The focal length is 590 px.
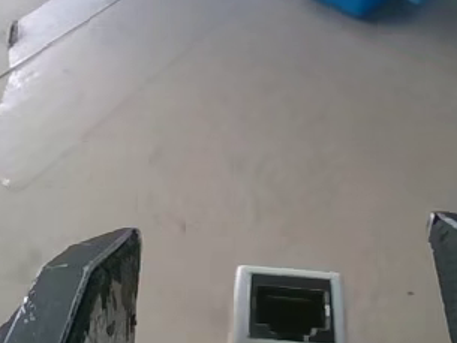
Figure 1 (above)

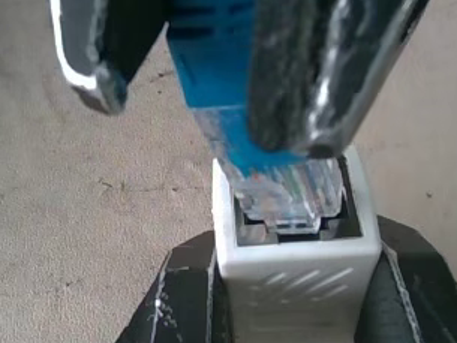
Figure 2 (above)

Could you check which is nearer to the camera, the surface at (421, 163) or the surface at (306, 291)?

the surface at (306, 291)

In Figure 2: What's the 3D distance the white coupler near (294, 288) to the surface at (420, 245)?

18 mm

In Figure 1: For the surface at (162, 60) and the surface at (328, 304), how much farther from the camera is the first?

103 mm

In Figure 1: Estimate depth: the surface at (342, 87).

204 mm

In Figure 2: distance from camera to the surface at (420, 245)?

79 mm

